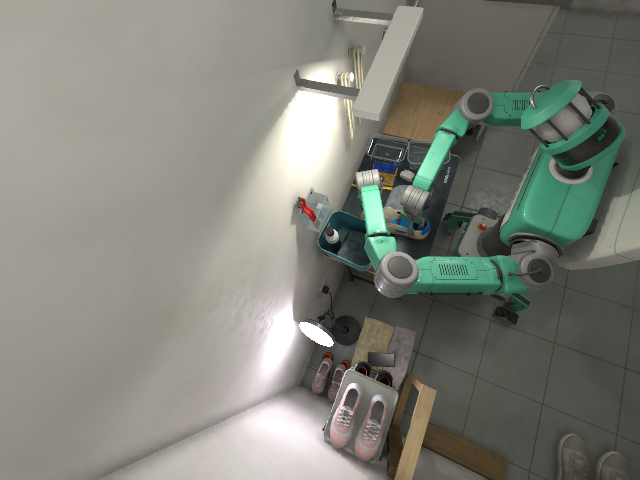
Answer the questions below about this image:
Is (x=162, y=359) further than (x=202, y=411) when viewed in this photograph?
No

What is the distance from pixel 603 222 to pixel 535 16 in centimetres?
103.0

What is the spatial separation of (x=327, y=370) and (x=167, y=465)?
3.594ft

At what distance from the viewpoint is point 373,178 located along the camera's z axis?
0.957 metres

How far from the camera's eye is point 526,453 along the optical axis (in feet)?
4.723

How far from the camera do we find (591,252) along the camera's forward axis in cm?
76.8

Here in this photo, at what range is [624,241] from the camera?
26.54 inches

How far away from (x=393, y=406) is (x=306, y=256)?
59.6 centimetres

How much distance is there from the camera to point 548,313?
161.6 centimetres

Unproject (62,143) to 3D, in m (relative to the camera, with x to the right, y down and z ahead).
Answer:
(-0.251, -0.094, 0.295)

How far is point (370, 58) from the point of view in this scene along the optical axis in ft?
3.522

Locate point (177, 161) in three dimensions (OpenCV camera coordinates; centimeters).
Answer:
(-20.2, -11.1, 43.1)

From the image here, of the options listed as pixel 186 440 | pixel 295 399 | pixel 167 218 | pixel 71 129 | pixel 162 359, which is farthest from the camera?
pixel 295 399

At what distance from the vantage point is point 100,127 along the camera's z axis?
12.70 inches

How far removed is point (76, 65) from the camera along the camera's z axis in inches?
11.26

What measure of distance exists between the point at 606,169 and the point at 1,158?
1.167 meters

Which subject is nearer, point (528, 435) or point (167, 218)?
point (167, 218)

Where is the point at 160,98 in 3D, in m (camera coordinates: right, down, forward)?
(-0.198, -0.175, 0.376)

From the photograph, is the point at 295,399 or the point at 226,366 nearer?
the point at 226,366

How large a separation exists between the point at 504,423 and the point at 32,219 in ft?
6.308

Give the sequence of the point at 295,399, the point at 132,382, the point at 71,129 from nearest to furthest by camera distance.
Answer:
1. the point at 71,129
2. the point at 132,382
3. the point at 295,399

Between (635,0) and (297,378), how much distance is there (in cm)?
329.6

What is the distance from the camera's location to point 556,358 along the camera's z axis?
154.3 centimetres
